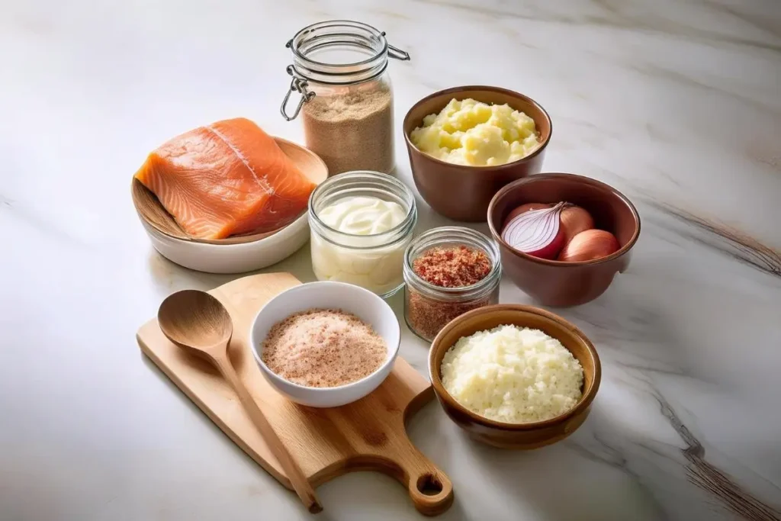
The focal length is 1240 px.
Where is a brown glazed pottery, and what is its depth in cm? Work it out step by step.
Location: (503, 429)
Opposite edges: (432, 343), (589, 403)
Apparent size = √((589 - 432)² + (403 - 343)²) = 168 px
True size ≈ 13.4 cm
Depth = focal length · true size / apparent size = 1240 · 13.4 / 168 = 98.9 cm
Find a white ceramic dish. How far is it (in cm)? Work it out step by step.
Location: (233, 252)
Opposite edges: (161, 254), (307, 239)
Apparent size = √((307 - 161)² + (254 - 239)²) = 147 px
True size ≈ 13.7 cm
Depth = focal length · true size / apparent size = 1240 · 13.7 / 147 = 115.6 cm
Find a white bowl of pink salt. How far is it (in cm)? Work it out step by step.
Location: (326, 342)
Opposite edges: (252, 345), (399, 339)
Apparent size = √((399 - 252)² + (345 - 339)²) = 147 px
True size ≈ 12.3 cm
Depth = focal length · true size / apparent size = 1240 · 12.3 / 147 = 103.8 cm
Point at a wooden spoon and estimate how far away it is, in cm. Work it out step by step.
Location: (212, 346)
Opposite edges: (175, 293), (319, 510)
Apparent size = √((319 - 175)² + (510 - 293)²) = 260 px
True size ≈ 22.4 cm
Depth = focal length · true size / apparent size = 1240 · 22.4 / 260 = 106.8 cm
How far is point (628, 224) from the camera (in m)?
1.10
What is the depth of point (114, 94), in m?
1.42
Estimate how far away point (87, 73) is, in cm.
146.1
